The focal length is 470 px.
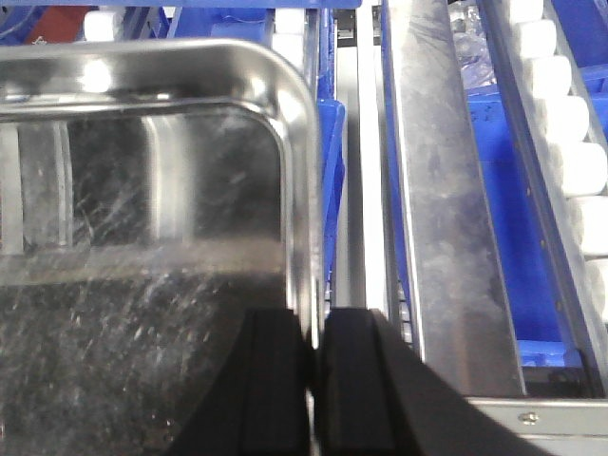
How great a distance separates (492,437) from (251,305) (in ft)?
0.361

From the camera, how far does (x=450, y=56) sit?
26.2 centimetres

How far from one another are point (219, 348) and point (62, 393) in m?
0.057

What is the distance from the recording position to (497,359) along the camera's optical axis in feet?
0.633

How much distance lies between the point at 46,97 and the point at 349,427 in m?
0.172

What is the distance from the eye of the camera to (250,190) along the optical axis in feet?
0.570

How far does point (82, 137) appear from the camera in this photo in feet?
0.612

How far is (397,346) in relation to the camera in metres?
0.095

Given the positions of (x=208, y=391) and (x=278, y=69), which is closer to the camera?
(x=208, y=391)

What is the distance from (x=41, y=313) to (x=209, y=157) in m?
0.083

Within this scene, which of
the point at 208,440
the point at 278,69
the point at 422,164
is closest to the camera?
the point at 208,440

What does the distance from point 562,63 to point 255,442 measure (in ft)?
0.968

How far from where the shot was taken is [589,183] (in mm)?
242

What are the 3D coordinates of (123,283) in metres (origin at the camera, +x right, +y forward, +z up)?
(-0.064, 0.169, -0.026)

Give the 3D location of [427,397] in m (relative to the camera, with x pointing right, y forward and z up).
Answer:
(0.020, 0.076, -0.030)

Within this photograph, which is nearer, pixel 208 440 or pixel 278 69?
pixel 208 440

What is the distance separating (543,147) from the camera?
0.255 meters

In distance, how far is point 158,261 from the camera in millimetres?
170

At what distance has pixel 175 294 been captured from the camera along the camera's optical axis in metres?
0.166

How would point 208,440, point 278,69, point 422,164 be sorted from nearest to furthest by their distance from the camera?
point 208,440 < point 278,69 < point 422,164

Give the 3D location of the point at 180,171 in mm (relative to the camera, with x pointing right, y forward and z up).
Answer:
(-47, 179, 16)

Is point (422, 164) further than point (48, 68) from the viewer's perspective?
Yes

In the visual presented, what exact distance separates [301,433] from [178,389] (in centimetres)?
10.2
